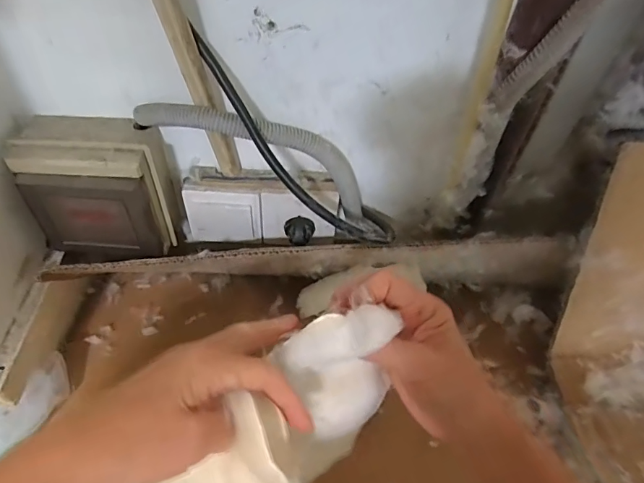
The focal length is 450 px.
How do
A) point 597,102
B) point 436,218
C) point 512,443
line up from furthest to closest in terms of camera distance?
point 436,218 > point 597,102 > point 512,443

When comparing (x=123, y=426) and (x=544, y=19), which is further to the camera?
(x=544, y=19)

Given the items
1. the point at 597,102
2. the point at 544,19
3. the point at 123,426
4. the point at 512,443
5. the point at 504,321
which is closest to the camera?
the point at 123,426

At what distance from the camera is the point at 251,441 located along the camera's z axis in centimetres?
22.5

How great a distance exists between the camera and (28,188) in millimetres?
414

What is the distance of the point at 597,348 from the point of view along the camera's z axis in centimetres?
49.8

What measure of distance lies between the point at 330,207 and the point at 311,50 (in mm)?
166

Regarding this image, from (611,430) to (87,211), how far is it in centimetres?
56.7

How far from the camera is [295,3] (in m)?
0.373

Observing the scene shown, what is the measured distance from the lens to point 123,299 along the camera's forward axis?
0.590m

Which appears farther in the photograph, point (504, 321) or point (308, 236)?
point (504, 321)

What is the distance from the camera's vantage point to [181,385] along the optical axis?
0.703 feet

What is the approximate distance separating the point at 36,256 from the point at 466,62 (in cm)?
49.4

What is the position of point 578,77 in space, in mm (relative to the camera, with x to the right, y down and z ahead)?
(212, -136, 387)

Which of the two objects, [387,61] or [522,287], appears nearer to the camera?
[387,61]

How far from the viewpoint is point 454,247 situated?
474 millimetres

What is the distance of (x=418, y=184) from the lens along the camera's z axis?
54.5cm

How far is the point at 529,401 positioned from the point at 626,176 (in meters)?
0.249

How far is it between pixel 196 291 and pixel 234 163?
0.213 m

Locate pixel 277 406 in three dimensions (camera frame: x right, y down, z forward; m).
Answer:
(-0.026, 0.094, 0.253)

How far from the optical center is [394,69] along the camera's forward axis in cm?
41.9

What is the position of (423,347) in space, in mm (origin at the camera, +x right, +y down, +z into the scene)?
(63, 66, 283)

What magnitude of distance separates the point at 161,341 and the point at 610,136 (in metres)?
0.540
